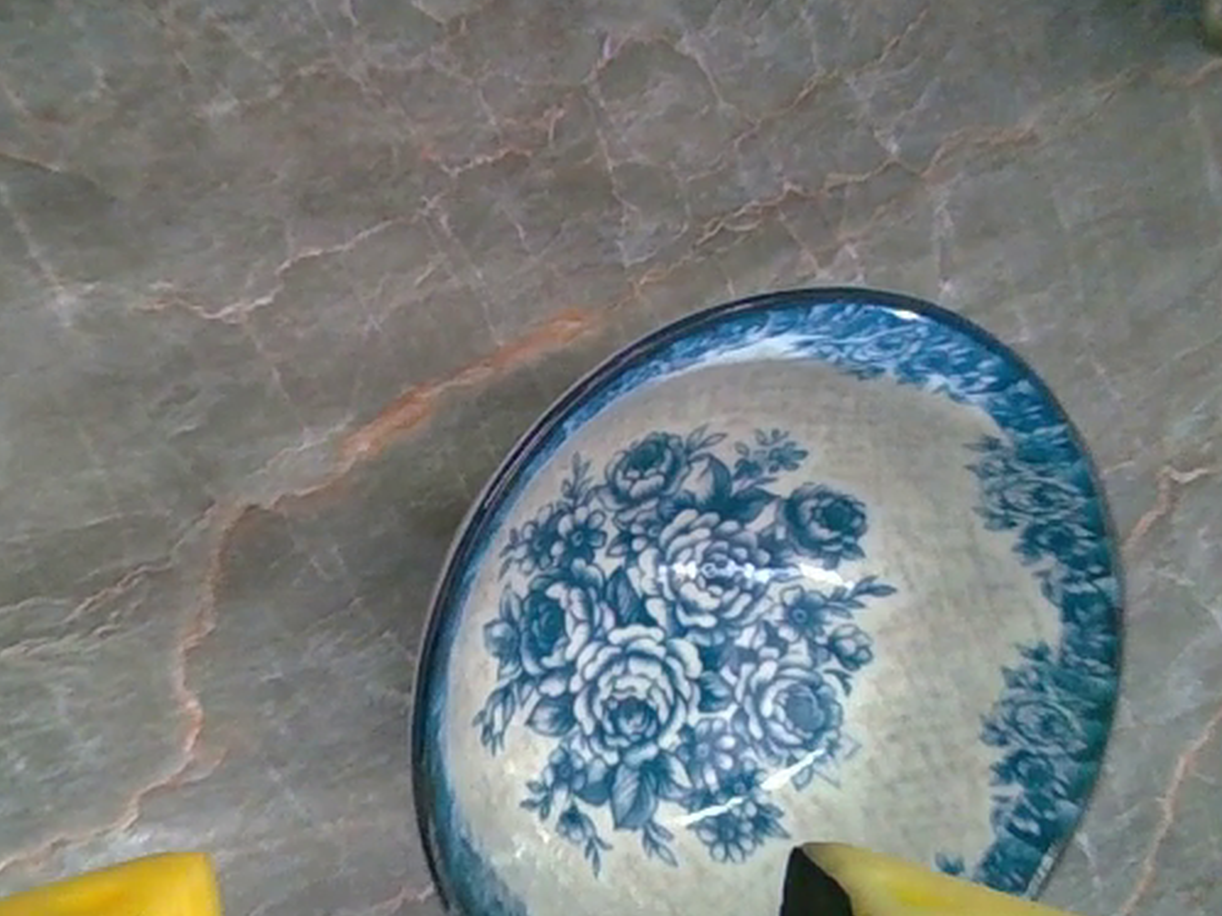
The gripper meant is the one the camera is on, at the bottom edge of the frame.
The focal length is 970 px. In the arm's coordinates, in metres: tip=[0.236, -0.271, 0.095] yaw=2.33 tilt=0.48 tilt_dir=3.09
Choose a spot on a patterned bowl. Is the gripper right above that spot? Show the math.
Patterned bowl: pixel (779, 593)
Spot straight below the gripper: (420, 793)
Error right in the image ≈ 0.082 m
Error up in the image ≈ 0.012 m
Image right, in the arm's axes = (cos(yaw), sin(yaw)) = (cos(2.33), sin(2.33)) = (-0.688, 0.725)
Image up, in the arm's axes = (-sin(yaw), cos(yaw)) = (-0.725, -0.688)
Move = error right × image right + error up × image up = 0.082 × (-0.688, 0.725) + 0.012 × (-0.725, -0.688) = (-0.065, 0.051) m
Target = tip + move = (0.236, -0.271) + (-0.065, 0.051) = (0.171, -0.220) m
Length of the move = √((-0.065)² + 0.051²) = 0.083 m
Lined up (within 0.02 m)? 0.083 ≥ 0.02, so no
